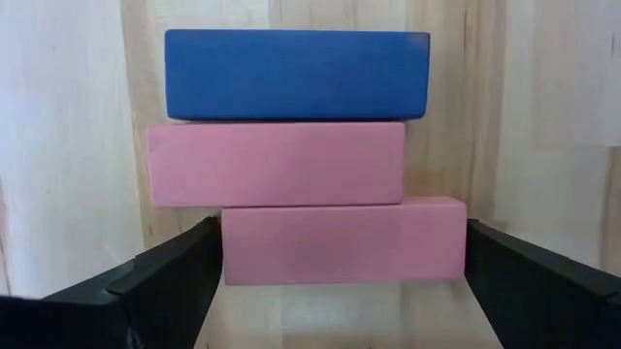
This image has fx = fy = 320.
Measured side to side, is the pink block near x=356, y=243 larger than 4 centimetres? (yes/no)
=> no
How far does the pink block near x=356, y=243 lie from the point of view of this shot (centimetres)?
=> Somewhere near 9.2 centimetres.
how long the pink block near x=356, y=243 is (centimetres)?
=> My estimate is 7.1 centimetres.
